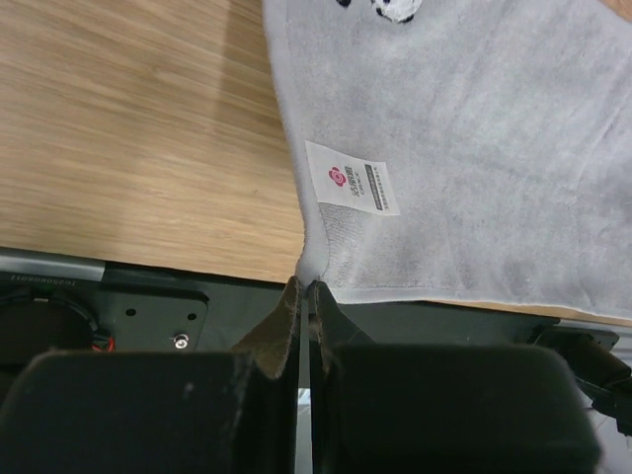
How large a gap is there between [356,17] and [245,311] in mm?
215

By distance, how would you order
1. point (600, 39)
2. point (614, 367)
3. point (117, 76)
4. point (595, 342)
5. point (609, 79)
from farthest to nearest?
point (595, 342) → point (614, 367) → point (609, 79) → point (600, 39) → point (117, 76)

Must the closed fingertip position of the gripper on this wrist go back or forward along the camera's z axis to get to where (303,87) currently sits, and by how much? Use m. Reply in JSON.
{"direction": "forward", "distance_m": 0.073}

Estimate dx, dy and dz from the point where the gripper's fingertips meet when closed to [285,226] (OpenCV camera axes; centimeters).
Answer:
(-1.9, -2.7, 13.0)

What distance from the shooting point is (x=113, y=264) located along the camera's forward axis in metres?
0.25

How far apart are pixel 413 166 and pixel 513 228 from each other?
0.433 feet

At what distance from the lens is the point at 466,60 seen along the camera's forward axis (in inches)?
10.27

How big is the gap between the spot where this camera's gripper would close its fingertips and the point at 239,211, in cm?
12.7

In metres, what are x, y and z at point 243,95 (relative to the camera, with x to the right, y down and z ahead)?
(-0.043, -0.084, 0.226)

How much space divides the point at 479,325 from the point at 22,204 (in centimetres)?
41.8

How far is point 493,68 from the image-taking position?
0.27 m

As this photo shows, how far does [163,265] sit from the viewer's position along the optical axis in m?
0.26

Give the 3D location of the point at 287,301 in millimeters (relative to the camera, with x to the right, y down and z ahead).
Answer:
(-9, 19, 118)

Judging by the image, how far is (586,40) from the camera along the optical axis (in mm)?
291

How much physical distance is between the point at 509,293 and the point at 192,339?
10.31 inches

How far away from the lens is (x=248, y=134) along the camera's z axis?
23.8 centimetres

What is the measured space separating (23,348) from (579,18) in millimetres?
409

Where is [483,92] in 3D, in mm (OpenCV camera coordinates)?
(120, -106, 277)

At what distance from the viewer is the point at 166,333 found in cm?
27.9

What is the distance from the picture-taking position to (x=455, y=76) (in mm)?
264

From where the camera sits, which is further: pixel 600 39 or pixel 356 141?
pixel 600 39

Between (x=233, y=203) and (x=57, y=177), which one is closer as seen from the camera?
(x=57, y=177)

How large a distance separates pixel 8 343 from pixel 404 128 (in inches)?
10.20

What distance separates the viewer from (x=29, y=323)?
205 millimetres

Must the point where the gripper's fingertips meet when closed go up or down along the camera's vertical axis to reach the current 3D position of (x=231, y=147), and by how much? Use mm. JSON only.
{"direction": "up", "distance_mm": 74}

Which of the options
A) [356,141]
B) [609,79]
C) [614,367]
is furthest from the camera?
[614,367]

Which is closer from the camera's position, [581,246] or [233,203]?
[233,203]
